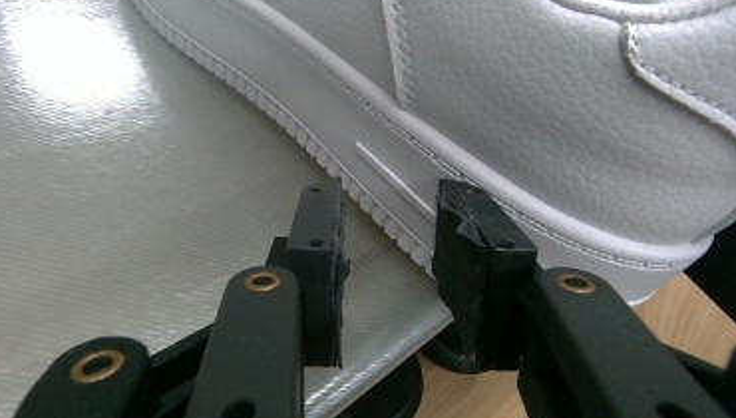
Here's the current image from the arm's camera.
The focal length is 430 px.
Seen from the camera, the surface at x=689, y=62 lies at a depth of 83 millimetres.
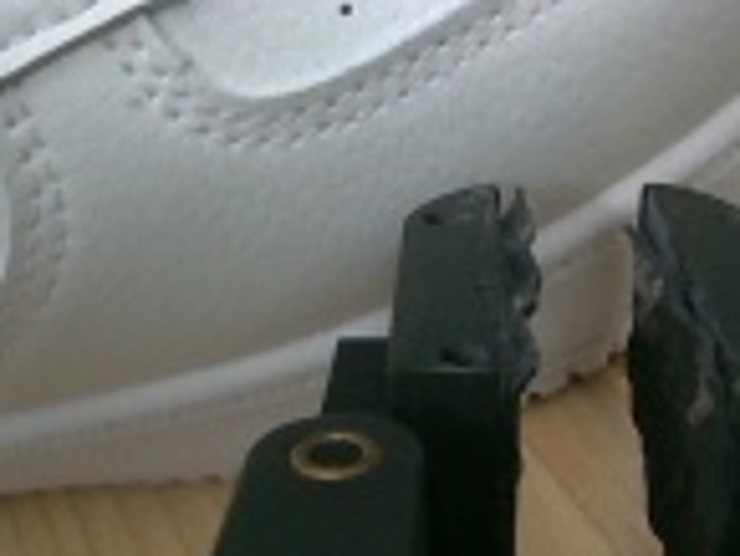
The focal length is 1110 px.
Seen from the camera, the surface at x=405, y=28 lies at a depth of 102 millimetres.
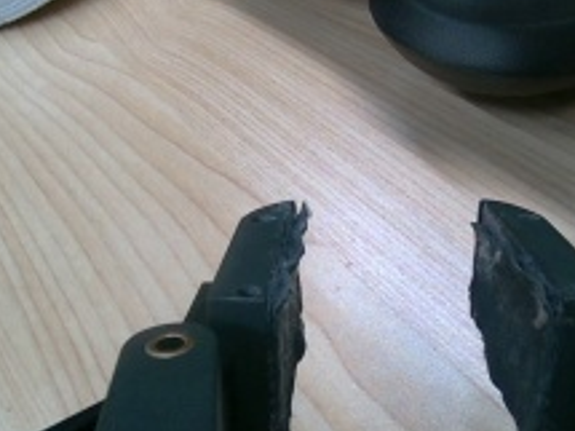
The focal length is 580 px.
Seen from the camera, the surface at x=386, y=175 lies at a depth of 178 millimetres.
